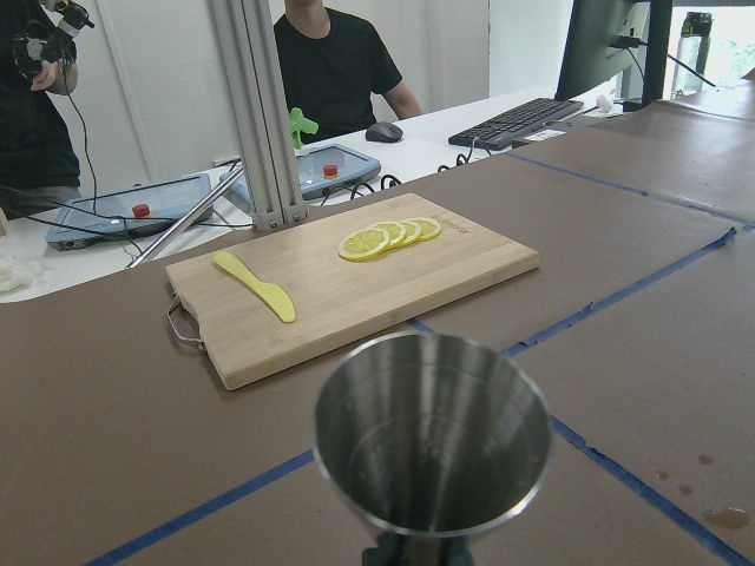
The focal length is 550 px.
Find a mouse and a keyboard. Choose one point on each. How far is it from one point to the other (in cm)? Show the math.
Mouse: at (381, 133), depth ≈ 140.1 cm
Keyboard: at (518, 120), depth ≈ 138.7 cm
Difference in the image plane ≈ 34.7 cm
Depth difference = 140.1 − 138.7 = 1.4 cm
Straight-line distance = √(difference in the image plane² + depth difference²) = √(34.7² + 1.4²) = 34.7 cm
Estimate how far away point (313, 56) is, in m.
1.774
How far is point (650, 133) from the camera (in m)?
0.916
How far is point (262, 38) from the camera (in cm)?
60.7
